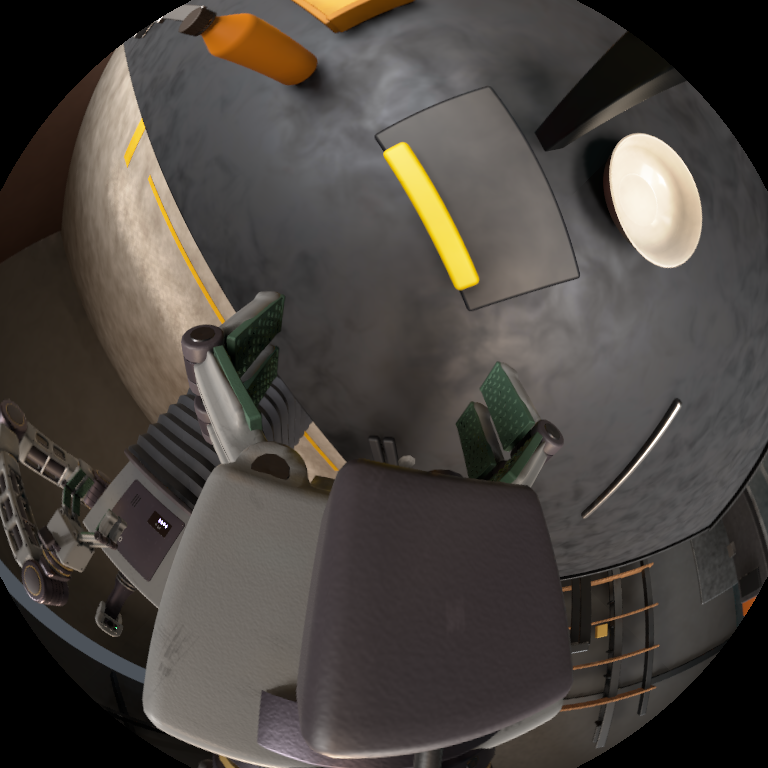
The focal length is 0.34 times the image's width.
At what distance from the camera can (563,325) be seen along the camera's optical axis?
239 millimetres

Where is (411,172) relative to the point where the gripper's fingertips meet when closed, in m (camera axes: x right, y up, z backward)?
(0.021, 0.146, -0.008)

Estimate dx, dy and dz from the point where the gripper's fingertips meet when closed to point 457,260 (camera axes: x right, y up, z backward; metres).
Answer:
(0.056, 0.085, -0.040)

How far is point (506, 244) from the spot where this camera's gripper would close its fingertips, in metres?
0.14

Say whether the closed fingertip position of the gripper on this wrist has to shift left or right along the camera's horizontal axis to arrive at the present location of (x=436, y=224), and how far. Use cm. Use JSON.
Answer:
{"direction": "right", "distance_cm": 4.0}

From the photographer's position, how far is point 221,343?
0.239 feet

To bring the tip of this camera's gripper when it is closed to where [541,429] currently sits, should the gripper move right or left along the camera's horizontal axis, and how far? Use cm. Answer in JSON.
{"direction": "right", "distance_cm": 6.5}

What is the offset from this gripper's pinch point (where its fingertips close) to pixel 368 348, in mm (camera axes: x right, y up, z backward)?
(-19, 37, -196)

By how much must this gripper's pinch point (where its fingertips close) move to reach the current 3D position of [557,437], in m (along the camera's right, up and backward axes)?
(0.072, -0.031, 0.047)

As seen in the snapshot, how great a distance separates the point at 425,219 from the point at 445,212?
0.02 metres

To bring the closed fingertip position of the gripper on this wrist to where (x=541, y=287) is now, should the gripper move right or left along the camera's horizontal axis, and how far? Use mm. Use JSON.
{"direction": "right", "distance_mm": 132}

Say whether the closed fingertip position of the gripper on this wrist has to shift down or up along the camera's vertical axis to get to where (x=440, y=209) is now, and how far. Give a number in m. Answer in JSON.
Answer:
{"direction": "up", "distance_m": 0.119}

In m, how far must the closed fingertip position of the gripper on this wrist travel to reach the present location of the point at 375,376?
0.22

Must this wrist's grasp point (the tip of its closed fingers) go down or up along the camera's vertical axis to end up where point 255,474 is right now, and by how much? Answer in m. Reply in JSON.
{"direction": "down", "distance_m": 0.026}

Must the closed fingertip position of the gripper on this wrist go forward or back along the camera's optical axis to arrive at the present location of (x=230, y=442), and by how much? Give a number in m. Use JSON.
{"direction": "back", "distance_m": 0.082}

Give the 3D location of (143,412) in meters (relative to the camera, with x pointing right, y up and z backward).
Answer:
(-4.735, -0.561, -3.514)

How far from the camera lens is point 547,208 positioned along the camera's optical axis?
0.455ft

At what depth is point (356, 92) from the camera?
0.14 meters

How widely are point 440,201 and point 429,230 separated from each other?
25 millimetres

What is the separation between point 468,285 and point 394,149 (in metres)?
0.12
